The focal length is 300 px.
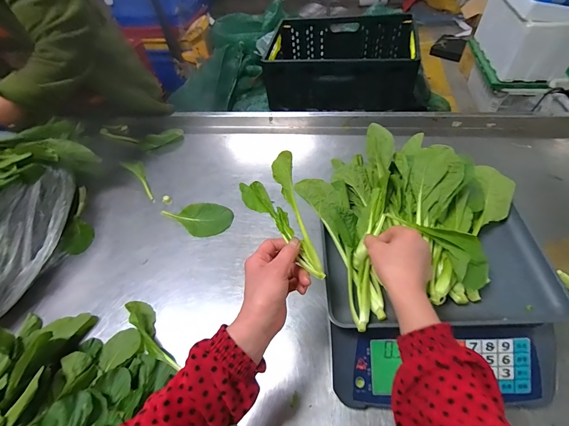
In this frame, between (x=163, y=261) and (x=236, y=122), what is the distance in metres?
0.481

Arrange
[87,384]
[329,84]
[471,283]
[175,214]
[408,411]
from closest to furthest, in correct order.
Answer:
[408,411], [471,283], [87,384], [175,214], [329,84]

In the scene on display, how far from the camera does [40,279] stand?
2.143ft

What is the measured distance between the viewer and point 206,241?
27.00 inches

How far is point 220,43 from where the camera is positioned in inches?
72.90

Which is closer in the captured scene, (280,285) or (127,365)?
(280,285)

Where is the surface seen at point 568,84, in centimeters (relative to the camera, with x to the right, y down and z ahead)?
(117.2, -53.3, 122.3)

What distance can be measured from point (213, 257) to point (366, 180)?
36.6 centimetres

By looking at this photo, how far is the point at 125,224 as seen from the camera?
0.729 meters

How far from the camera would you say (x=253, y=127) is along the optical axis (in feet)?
2.980

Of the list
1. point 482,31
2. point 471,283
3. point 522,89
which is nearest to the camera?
point 471,283

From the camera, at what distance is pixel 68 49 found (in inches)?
25.74

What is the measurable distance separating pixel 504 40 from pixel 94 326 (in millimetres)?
2219

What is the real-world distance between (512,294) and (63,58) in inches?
38.06

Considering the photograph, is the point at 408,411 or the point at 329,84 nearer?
the point at 408,411

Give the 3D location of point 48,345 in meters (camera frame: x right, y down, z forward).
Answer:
(-0.415, 0.233, 0.521)

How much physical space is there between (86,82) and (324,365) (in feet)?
2.722

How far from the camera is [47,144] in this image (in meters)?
0.671

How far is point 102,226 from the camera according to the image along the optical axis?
0.730m

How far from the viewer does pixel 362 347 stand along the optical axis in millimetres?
444

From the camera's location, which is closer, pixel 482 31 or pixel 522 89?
pixel 522 89

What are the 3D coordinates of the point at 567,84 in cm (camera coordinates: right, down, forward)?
(117.2, -53.3, 122.8)

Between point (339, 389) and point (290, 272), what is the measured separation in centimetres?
21.4
